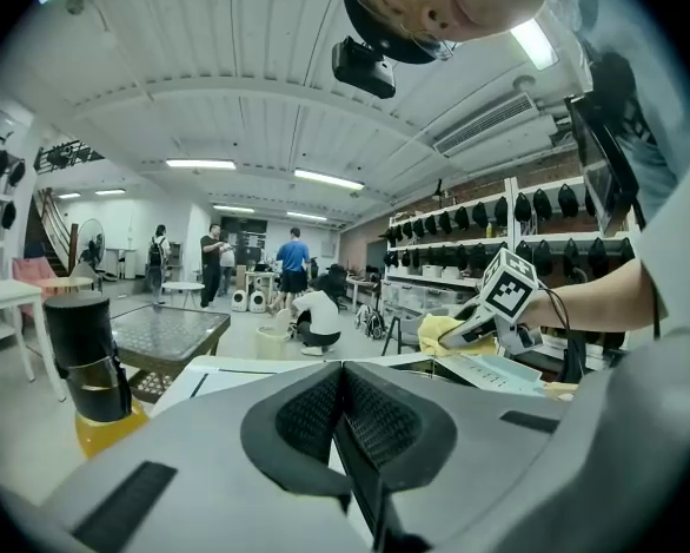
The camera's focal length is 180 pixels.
ok so the spot at x=339, y=350 and the spot at x=252, y=356, which one is further away from the camera in this shot
the spot at x=339, y=350
distance camera the spot at x=391, y=254
Give it in meters.
approx. 2.99m
Given the spot at x=403, y=226 and the spot at x=318, y=110, return the one farther from the camera.
the spot at x=403, y=226
